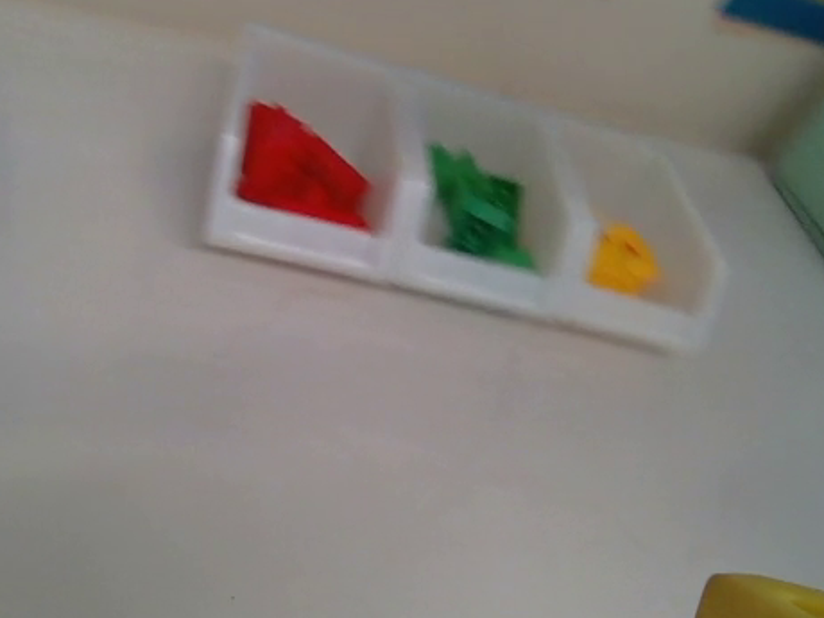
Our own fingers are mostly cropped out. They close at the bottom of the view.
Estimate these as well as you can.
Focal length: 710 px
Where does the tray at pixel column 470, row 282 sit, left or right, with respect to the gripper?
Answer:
right
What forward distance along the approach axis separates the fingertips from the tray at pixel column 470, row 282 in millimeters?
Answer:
~366 mm
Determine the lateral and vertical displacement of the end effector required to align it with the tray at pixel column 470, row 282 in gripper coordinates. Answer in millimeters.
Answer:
88 mm to the right, 86 mm down
